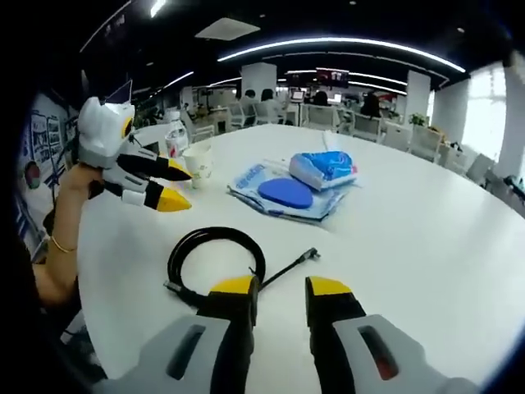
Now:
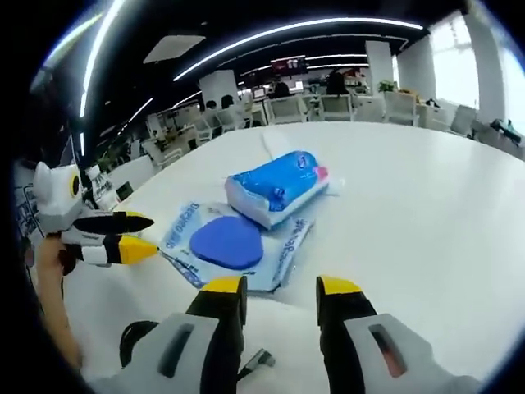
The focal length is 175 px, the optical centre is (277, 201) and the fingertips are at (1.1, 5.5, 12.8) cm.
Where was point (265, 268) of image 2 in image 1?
[315, 209]
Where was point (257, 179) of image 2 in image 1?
[318, 159]
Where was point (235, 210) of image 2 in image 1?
[293, 176]
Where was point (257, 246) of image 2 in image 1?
[309, 198]
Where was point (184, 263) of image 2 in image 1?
[253, 198]
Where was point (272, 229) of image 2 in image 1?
[321, 191]
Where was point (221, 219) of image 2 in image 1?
[283, 179]
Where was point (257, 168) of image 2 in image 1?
[317, 153]
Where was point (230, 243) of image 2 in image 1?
[290, 193]
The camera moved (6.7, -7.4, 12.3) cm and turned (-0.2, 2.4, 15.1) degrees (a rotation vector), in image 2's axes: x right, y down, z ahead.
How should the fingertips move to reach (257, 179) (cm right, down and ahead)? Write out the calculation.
In image 1: (318, 159)
Lens distortion: small
Without the rotation = (318, 159) rotated by (0.2, -2.4, -15.1) degrees = (298, 150)
Shift in x = 298 - 257 = 41 px
Pixels from centre = 298 - 277 = 21 px
Depth = (focal length · move right - pixels from centre · move ahead) / shift = (175 · 6.7 - 21 · 12.3) / 41 = (1172.5 - 258.3) / 41 = 914.2 / 41 = 22.3 cm
Right of the camera = (x - centre x) · depth / focal length = (257 - 277) · 22.3 / 175 = -2.5 cm
Down from the camera = (y - centre y) · depth / focal length = (179 - 201) · 22.3 / 175 = -2.8 cm
From the fingertips = (right, down, depth) - fingertips = (-2.5, -2.8, 22.3) - (1.1, 5.5, 12.8) = (-3.6, -8.3, 9.5) cm
Would closing now pinch that exact spot? no
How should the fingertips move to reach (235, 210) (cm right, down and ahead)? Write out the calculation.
In image 1: (293, 176)
Lens distortion: small
Without the rotation = (293, 176) rotated by (0.2, -2.4, -15.1) degrees = (279, 173)
Shift in x = 279 - 235 = 44 px
Pixels from centre = 279 - 277 = 2 px
Depth = (focal length · move right - pixels from centre · move ahead) / shift = (175 · 6.7 - 2 · 12.3) / 44 = (1172.5 - 24.6) / 44 = 1147.9 / 44 = 26.1 cm
Right of the camera ≈ -6.5 cm
Down from the camera ≈ 1.3 cm
From the fingertips = (right, down, depth) - fingertips = (-6.5, 1.3, 26.1) - (1.1, 5.5, 12.8) = (-7.6, -4.2, 13.3) cm
Would closing now pinch that exact spot? no
